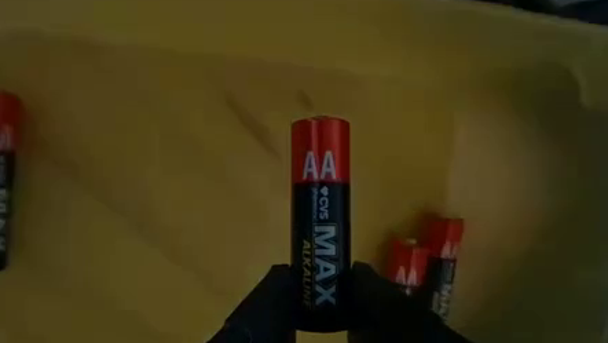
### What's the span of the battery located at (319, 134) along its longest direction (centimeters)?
about 5 cm

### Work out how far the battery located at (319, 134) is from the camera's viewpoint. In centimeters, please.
about 10 cm

